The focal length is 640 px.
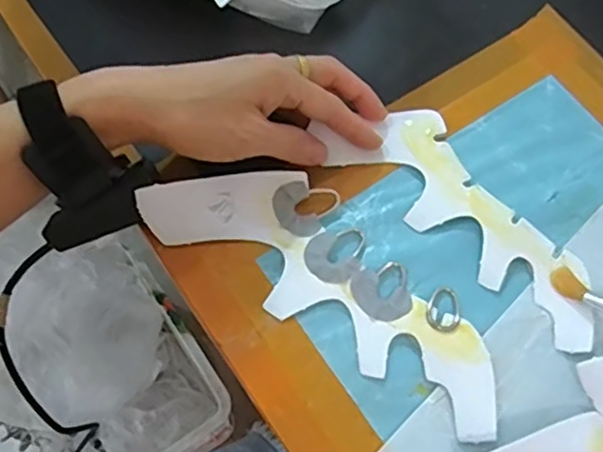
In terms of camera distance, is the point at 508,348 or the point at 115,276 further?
the point at 115,276

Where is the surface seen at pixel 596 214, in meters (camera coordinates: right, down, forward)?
(0.186, -0.007, 0.401)

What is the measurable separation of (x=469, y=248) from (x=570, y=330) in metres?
0.07

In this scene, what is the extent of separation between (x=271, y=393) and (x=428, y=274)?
115mm

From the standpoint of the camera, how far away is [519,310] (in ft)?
1.22

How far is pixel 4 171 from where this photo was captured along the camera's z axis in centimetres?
30.8

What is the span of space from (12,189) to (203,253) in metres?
0.11

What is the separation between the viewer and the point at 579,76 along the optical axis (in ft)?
1.46

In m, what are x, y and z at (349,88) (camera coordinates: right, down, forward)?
(0.030, -0.087, 0.401)

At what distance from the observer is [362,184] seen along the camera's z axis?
0.40 meters

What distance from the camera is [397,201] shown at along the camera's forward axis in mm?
397

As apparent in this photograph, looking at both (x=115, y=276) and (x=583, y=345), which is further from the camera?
(x=115, y=276)

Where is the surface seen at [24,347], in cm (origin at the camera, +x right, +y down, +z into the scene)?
(-37.3, 16.4, 85.8)

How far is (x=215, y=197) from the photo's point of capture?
371mm

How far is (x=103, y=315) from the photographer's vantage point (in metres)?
0.80

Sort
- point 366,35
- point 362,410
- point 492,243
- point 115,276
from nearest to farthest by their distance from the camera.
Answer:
point 362,410
point 492,243
point 366,35
point 115,276

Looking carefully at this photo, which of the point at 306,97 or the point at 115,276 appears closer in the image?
the point at 306,97

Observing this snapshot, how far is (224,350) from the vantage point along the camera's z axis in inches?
13.99

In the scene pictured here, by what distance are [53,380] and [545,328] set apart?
2.331 feet

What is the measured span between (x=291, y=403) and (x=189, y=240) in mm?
111

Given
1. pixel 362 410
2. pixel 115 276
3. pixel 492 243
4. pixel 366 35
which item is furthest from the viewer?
pixel 115 276

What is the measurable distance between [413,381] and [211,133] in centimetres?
17.5

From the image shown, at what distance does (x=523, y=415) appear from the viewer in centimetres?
34.6
